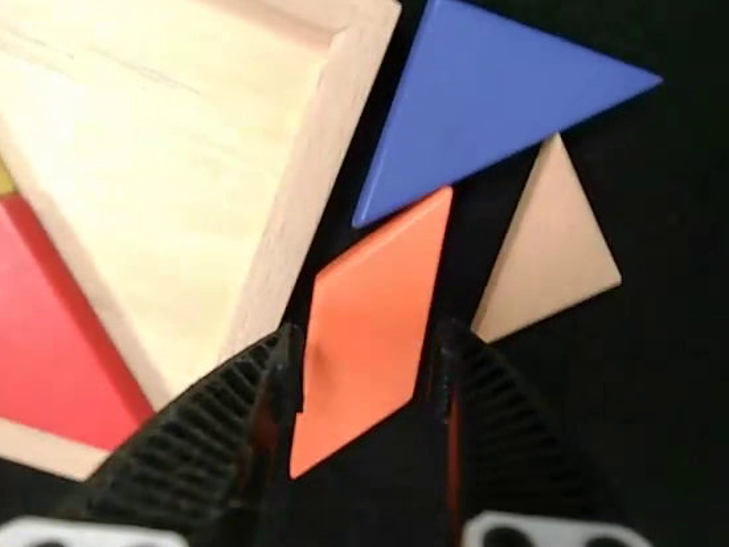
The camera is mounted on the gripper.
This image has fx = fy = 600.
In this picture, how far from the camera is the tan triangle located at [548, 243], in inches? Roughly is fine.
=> 5
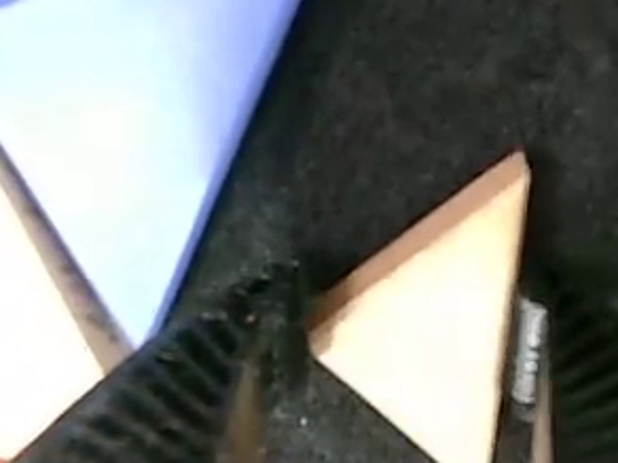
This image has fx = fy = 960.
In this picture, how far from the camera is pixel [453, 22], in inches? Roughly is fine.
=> 4
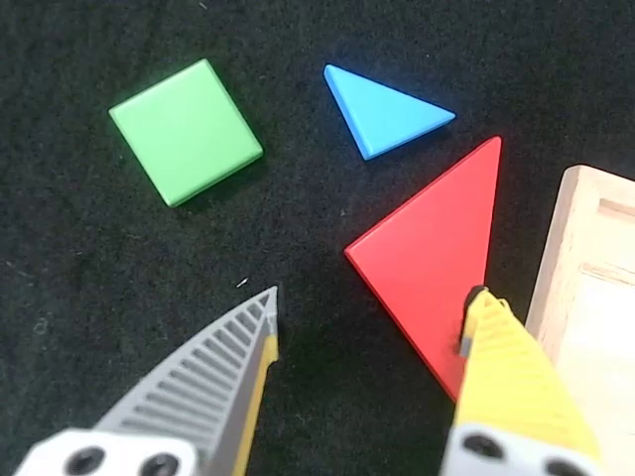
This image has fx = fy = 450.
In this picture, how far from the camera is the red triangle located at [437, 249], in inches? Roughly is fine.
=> 6
